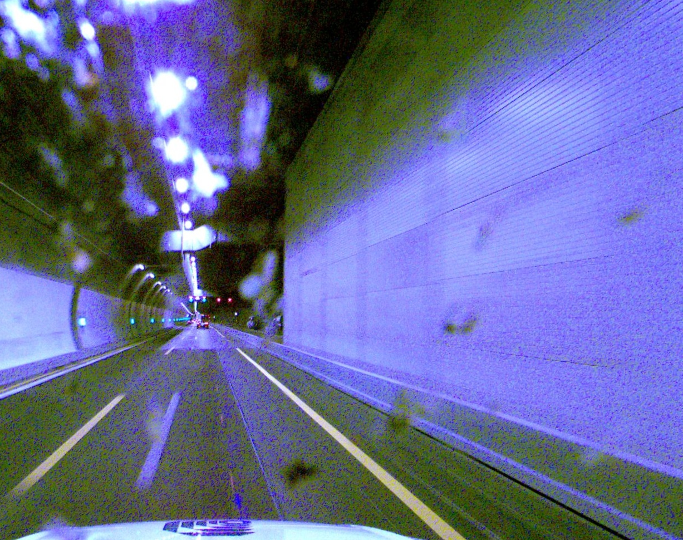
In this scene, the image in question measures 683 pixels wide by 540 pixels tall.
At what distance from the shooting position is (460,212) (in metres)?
8.61

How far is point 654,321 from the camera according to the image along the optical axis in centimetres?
521

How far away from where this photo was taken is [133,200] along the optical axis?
21962 mm

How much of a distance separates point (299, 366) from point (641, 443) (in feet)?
38.1

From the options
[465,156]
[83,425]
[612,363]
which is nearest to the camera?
[612,363]

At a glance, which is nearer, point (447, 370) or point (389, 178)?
point (447, 370)

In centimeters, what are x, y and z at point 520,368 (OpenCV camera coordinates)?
(195, 116, 698)

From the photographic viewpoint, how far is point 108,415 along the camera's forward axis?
25.7ft

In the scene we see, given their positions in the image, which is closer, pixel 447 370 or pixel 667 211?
pixel 667 211

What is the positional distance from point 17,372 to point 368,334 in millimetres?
9406

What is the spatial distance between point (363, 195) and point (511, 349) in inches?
271

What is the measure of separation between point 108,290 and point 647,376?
1217 inches

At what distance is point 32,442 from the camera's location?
5.90m

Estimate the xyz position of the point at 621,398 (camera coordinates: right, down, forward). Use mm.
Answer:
(2345, 1153, 5509)

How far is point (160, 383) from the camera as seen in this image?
11885 millimetres

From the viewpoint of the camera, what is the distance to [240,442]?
631cm

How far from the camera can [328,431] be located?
23.6 ft

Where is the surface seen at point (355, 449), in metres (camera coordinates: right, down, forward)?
(0.11, 2.01, 6.24)

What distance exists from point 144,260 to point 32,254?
20401 millimetres

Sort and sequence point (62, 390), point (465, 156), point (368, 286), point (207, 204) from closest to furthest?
1. point (465, 156)
2. point (62, 390)
3. point (368, 286)
4. point (207, 204)

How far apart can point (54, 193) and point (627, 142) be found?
47.0 ft

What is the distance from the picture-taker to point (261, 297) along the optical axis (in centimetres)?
7382

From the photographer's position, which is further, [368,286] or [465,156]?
[368,286]
